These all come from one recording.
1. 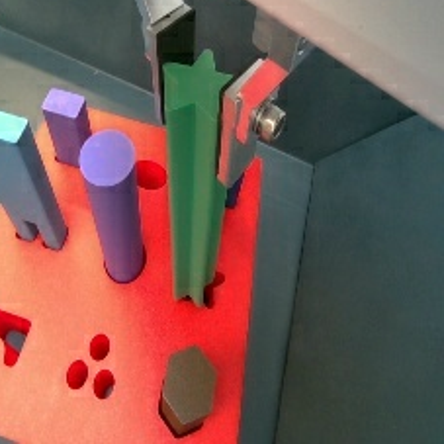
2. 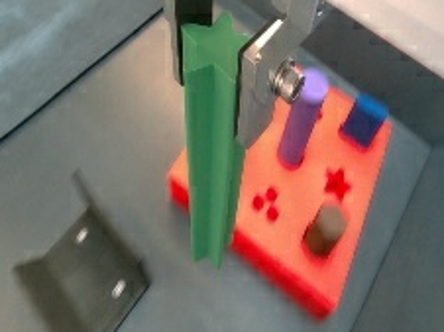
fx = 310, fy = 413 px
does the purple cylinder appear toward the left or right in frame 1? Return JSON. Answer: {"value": "left"}
